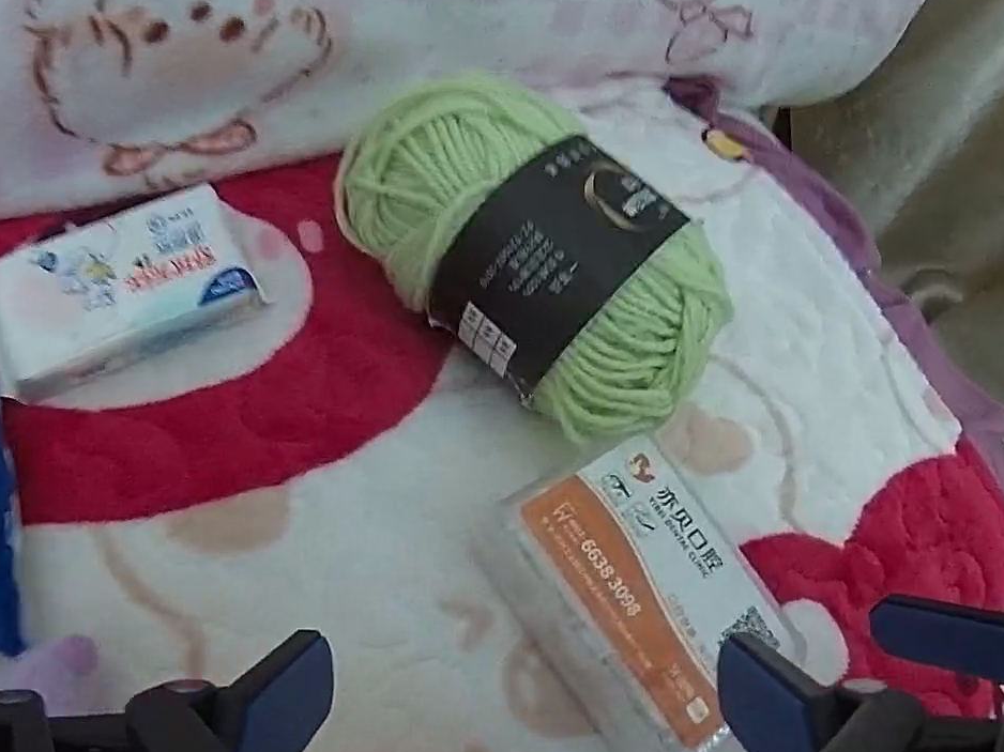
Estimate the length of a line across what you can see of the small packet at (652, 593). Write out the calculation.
True size ≈ 6.1 cm
Opposite edges: (552, 664), (728, 540)
Size in the image = √((728 - 552)² + (664 - 540)²) = 215 px
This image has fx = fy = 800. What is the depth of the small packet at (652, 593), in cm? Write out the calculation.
Distance = focal length · true size / size in the image = 800 · 6.1 / 215 = 22.7 cm
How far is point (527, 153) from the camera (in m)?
0.210
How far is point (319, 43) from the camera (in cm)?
23.1
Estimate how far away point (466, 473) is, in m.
0.238
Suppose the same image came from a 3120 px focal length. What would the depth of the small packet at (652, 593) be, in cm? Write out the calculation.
Distance = focal length · true size / size in the image = 3120 · 6.1 / 215 = 88.5 cm
